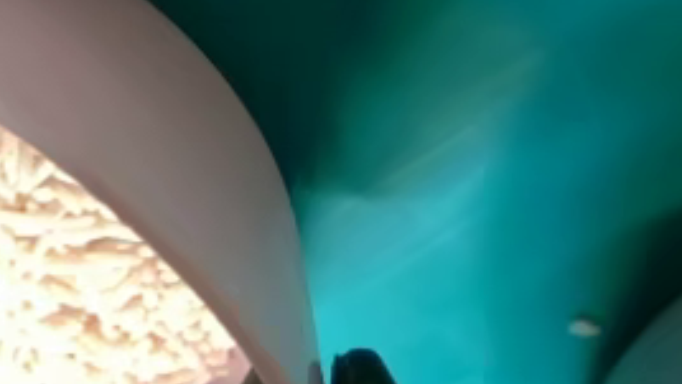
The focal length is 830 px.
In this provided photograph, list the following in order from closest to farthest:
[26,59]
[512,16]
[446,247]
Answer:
[26,59] → [512,16] → [446,247]

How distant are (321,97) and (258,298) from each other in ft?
0.11

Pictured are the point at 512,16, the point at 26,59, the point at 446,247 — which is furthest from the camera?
the point at 446,247

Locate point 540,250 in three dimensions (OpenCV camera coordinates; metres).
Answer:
(0.028, 0.008, 0.117)

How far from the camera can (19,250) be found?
0.369ft

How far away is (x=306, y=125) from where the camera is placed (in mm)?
107

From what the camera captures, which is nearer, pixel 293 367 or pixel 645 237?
pixel 293 367

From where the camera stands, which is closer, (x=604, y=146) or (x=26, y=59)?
(x=26, y=59)

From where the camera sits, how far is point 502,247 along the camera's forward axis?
117mm

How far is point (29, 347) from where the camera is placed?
0.12 metres

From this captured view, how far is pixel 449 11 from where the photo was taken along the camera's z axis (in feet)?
0.32

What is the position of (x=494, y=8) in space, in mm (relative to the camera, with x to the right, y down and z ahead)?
(18, -22, 96)

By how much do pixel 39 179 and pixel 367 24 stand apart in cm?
4.6

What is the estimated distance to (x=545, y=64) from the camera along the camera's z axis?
100 millimetres

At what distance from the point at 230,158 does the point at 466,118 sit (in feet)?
0.11

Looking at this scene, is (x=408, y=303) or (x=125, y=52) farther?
(x=408, y=303)

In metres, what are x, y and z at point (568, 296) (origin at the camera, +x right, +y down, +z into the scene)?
(0.033, 0.015, 0.122)

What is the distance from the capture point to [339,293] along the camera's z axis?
0.12m

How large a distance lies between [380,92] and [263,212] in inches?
0.89

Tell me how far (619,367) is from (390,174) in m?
0.05

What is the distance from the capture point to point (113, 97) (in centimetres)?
7.5

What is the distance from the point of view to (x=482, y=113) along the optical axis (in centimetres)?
10.5

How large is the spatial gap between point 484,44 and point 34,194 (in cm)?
6.0
